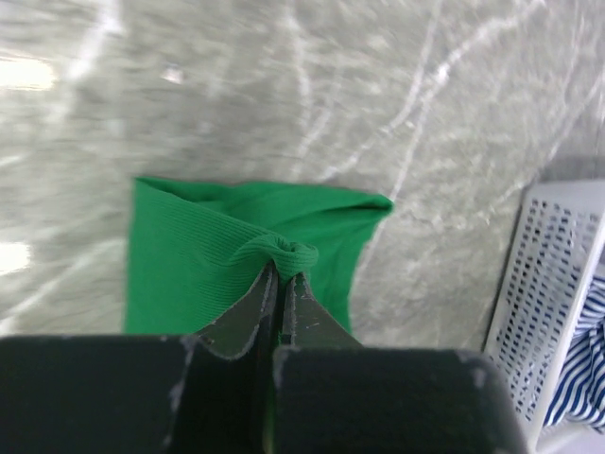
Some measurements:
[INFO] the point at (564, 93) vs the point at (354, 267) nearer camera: point at (354, 267)
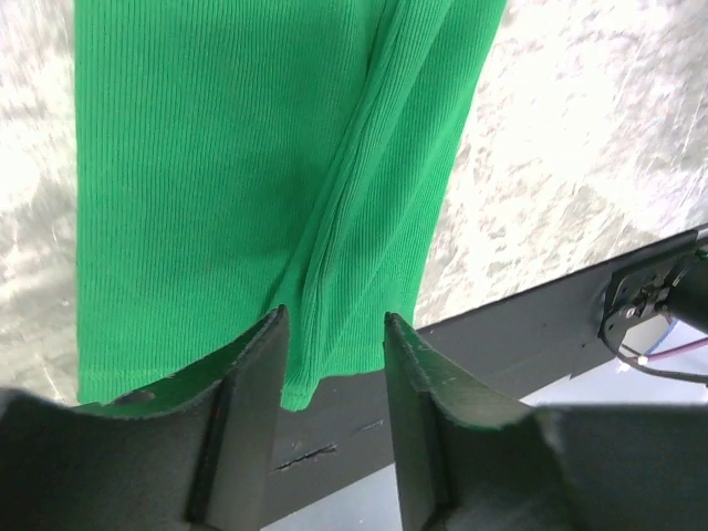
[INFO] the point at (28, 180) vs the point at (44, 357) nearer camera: point at (28, 180)
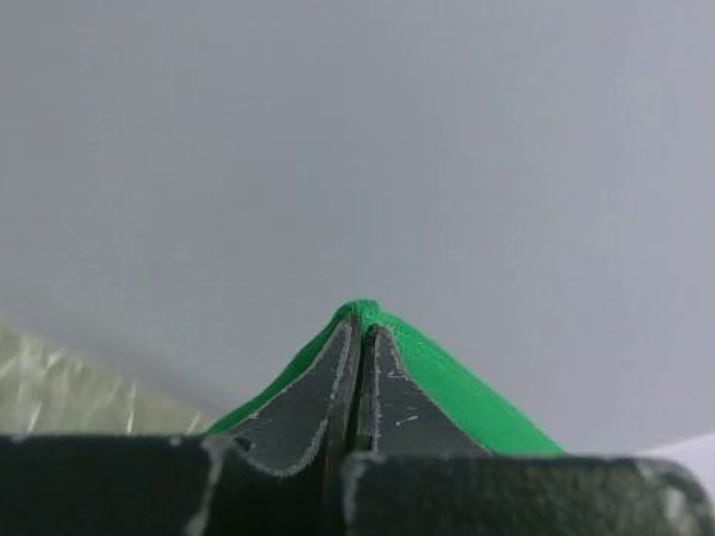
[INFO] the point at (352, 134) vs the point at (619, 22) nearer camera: point at (619, 22)
